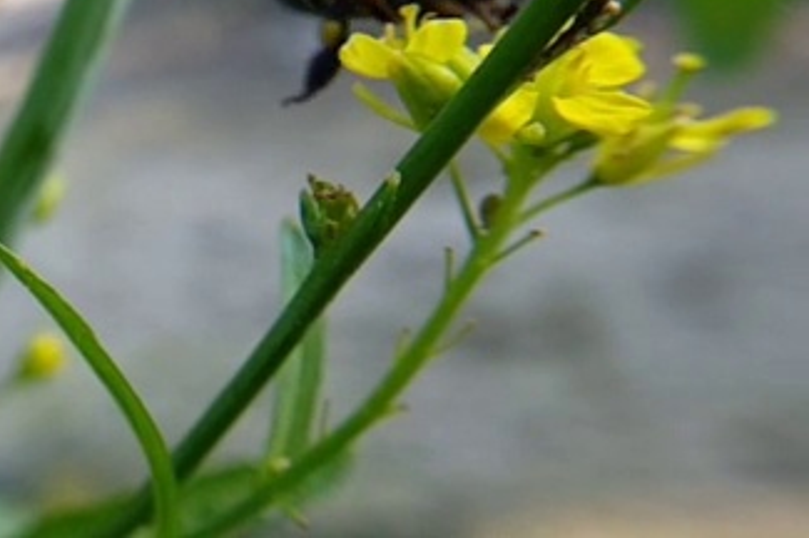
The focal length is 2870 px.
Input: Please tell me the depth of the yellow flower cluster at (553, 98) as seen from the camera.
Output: It's 136 mm away.
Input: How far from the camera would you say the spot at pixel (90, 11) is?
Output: The spot at pixel (90, 11) sits about 168 mm away.
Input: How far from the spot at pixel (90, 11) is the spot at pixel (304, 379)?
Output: Roughly 28 mm.
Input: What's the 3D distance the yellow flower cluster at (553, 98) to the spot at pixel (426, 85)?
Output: 6 mm or so.
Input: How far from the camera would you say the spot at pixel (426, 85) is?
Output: Somewhere near 136 mm.
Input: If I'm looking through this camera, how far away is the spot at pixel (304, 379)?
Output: 153 mm, roughly.
